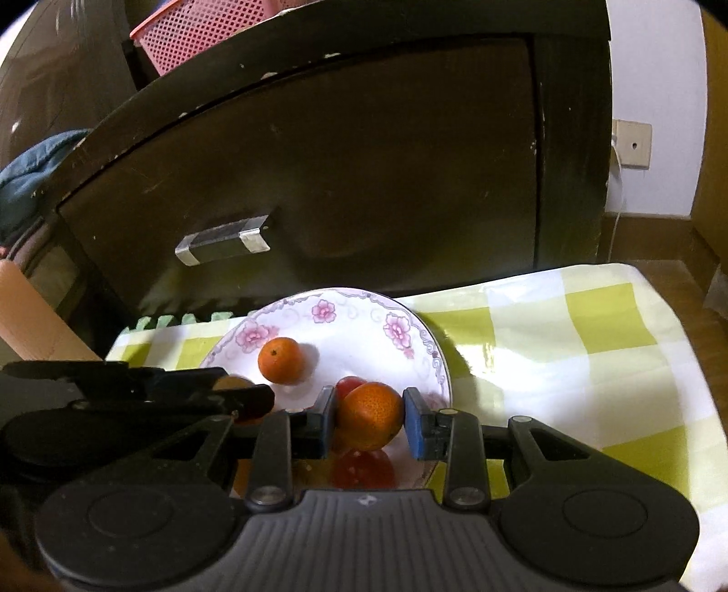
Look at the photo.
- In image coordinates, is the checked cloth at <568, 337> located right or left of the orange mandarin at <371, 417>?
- Right
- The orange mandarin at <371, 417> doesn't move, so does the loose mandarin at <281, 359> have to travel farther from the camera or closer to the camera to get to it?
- Closer
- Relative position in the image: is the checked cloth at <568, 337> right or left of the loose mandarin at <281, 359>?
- Right
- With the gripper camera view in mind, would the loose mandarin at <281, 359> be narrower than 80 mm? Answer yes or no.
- Yes
